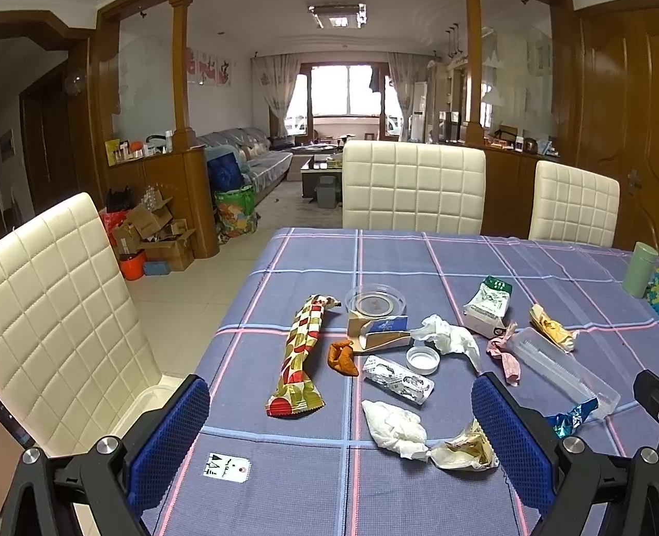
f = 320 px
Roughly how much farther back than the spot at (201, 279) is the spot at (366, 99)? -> roughly 3.17 m
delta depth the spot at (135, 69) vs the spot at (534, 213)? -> roughly 1.04 m
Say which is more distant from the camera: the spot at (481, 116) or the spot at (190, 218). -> the spot at (190, 218)
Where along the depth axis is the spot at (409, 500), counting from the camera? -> roughly 0.21 m
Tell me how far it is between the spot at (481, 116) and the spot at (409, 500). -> roughly 2.25 m
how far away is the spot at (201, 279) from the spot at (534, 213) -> roughly 2.00 m
